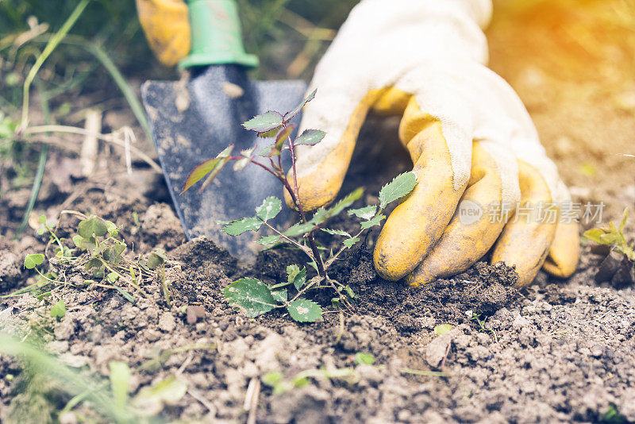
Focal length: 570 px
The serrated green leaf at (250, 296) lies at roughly 27 cm from the camera.
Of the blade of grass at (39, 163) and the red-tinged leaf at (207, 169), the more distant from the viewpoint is the blade of grass.
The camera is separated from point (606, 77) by 46 cm.
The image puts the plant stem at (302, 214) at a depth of 28 cm.
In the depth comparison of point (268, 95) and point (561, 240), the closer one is point (561, 240).
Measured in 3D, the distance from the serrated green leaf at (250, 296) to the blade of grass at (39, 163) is 21 cm.
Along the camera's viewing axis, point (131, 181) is 35 cm out.
